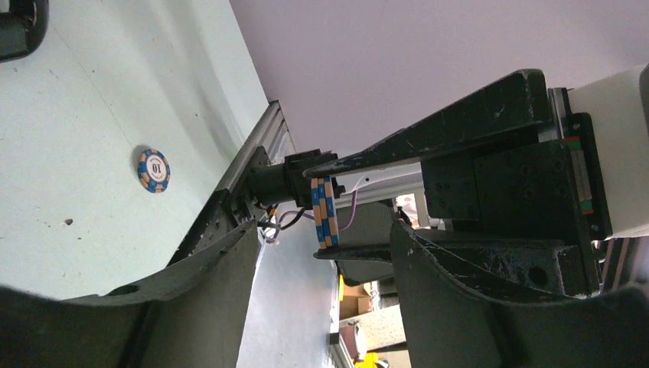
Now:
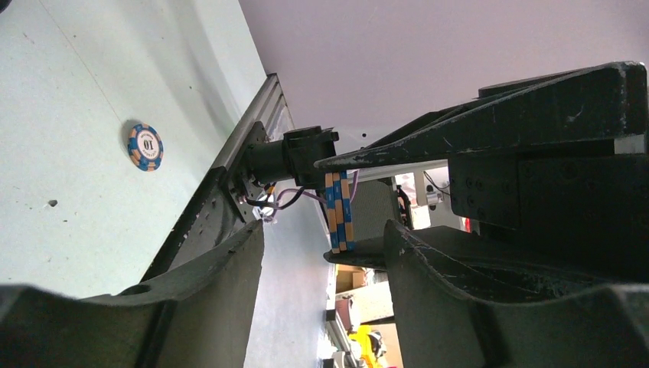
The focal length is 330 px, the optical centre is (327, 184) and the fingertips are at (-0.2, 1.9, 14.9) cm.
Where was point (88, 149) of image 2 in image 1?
[102, 173]
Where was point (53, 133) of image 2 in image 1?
[71, 157]
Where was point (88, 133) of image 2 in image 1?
[102, 157]
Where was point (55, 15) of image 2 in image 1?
[77, 53]
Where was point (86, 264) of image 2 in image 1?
[96, 280]
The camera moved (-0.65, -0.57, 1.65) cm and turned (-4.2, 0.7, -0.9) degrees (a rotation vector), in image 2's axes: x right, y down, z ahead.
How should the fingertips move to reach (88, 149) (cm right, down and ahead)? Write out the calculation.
Match in image 1: (102, 173)
Lens distortion: small
Without the rotation = (102, 173) rotated by (4.2, -0.7, 0.9) degrees = (95, 145)
Parallax in x = 95 - 88 = 7 px, too small to triangulate
Estimated depth ≈ 24.9 cm
Right of the camera ≈ -18.2 cm
Down from the camera ≈ -2.6 cm
Offset = (right, down, depth) - fingertips = (-18.2, -2.6, 24.9) - (-0.2, 1.9, 14.9) = (-18.0, -4.5, 10.0) cm
Is that point where the fingertips would close? no
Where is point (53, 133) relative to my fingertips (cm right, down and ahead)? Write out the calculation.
Match in image 1: (71, 157)
Lens distortion: small
Without the rotation = (71, 157) rotated by (4.2, -0.7, 0.9) degrees = (63, 128)
Parallax in x = 63 - 53 = 10 px
Pixels from centre = 63 - 327 = -264 px
Depth = (focal length × move right - pixels from centre × move ahead) / parallax = (330 × (-0.65) - (-264) × 1.65) / 10 = (-214.5 - (-435.6)) / 10 = 221.1 / 10 = 22.1 cm
Right of the camera ≈ -18.6 cm
Down from the camera ≈ -3.5 cm
Offset = (right, down, depth) - fingertips = (-18.6, -3.5, 22.1) - (-0.2, 1.9, 14.9) = (-18.4, -5.4, 7.2) cm
Is that point where the fingertips would close? no
